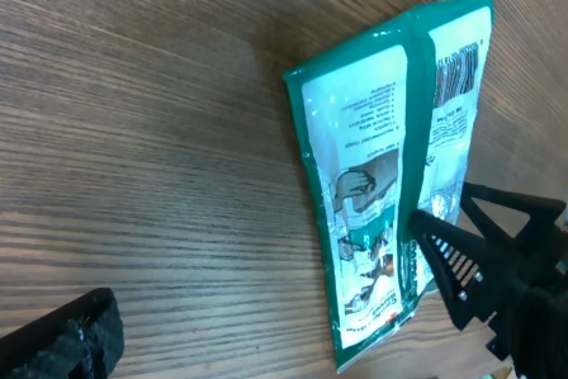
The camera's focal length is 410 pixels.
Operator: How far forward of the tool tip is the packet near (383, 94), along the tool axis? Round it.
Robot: 14 cm forward.
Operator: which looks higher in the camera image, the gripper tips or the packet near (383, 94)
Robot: In the camera image, the packet near (383, 94) appears higher than the gripper tips.
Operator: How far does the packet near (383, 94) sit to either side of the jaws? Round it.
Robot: Estimate: 3 cm right.
